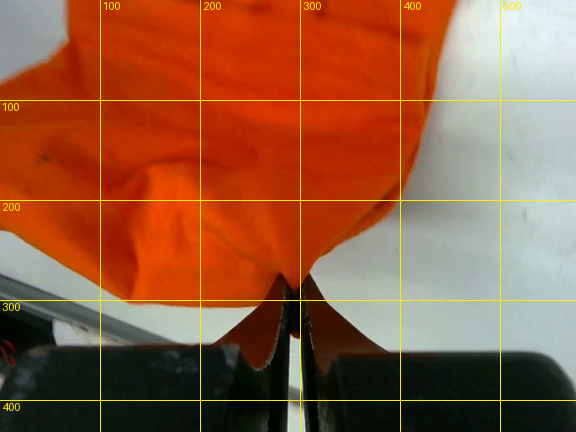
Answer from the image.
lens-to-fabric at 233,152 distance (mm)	216
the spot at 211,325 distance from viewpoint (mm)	298
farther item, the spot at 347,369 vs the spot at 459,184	spot at 459,184
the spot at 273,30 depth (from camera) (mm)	200
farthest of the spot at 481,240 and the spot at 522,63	spot at 481,240
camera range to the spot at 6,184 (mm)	188
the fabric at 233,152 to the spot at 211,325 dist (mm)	148
